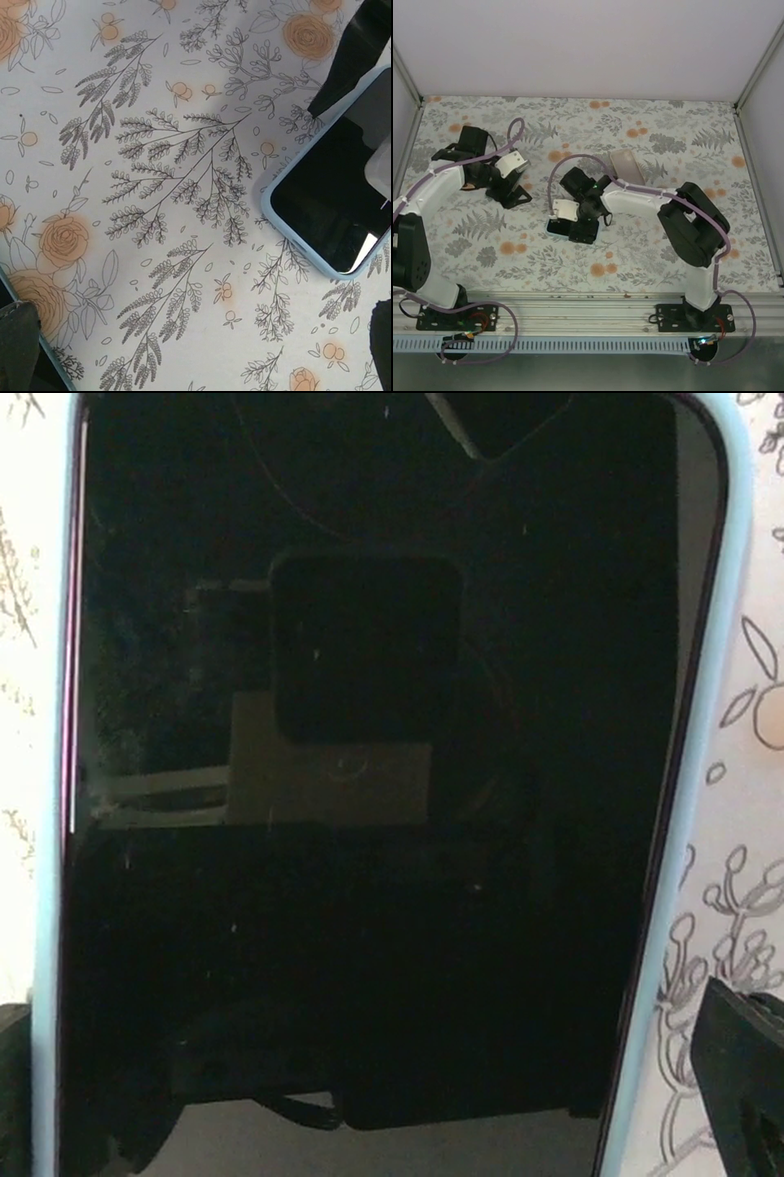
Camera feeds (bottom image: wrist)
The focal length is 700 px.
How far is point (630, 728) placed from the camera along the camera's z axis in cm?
9.2

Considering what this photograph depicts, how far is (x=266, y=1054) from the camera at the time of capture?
9.3cm

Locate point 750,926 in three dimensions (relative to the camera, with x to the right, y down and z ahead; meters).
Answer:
(0.051, 0.020, 0.101)

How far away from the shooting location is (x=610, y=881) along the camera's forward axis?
0.313ft

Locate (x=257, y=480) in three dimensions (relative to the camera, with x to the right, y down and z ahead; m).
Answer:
(-0.015, -0.035, 0.080)

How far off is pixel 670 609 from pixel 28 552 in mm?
80

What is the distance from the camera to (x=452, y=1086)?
0.320ft

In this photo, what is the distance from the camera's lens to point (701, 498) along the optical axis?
8.8cm

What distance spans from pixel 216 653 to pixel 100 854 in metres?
0.028

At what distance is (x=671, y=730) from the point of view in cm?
9.3

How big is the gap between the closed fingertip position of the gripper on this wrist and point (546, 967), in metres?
0.024

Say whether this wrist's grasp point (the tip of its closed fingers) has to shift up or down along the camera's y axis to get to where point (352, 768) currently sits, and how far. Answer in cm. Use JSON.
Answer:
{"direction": "up", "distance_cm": 3.7}

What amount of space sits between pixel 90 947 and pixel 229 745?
0.102 ft

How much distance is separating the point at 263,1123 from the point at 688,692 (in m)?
0.081

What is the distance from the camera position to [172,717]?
0.273 ft

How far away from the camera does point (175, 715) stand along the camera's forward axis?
83mm

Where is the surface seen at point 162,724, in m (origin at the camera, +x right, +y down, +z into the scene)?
(-0.027, -0.007, 0.083)

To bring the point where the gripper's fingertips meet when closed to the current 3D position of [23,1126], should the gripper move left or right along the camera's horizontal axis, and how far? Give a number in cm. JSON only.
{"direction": "left", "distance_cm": 4.7}

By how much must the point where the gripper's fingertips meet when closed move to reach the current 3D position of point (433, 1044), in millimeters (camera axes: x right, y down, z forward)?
(6, 1, 1)

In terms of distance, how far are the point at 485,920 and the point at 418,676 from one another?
0.110ft

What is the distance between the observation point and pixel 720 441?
0.285 feet

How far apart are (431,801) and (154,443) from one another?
0.053 metres
